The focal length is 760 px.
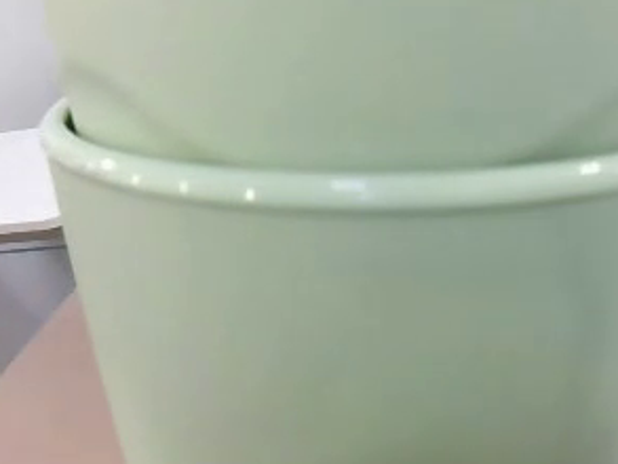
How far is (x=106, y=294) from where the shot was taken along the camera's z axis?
76 mm

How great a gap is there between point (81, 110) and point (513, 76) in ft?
0.13

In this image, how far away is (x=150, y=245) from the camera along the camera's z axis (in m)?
0.07

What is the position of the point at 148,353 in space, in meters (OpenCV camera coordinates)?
(-0.016, 0.012, 0.076)

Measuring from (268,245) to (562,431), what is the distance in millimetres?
36

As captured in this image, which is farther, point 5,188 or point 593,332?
point 5,188

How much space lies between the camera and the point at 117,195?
67mm

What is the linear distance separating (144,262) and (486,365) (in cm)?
3.3

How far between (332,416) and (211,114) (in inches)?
1.19

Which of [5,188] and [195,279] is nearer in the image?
[195,279]

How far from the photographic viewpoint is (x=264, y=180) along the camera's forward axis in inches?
2.47

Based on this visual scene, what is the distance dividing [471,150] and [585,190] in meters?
0.01

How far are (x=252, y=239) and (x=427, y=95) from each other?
0.02m

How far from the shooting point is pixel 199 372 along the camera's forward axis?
73 millimetres

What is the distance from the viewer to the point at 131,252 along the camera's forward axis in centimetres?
7.0

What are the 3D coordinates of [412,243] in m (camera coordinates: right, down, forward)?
(0.008, 0.001, 0.061)

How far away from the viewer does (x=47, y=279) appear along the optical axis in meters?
2.37

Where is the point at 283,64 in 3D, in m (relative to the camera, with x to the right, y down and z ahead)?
(-0.002, -0.013, 0.059)

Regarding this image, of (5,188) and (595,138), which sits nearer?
(595,138)

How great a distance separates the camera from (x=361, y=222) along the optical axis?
6.1cm

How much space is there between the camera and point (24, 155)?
1.42m
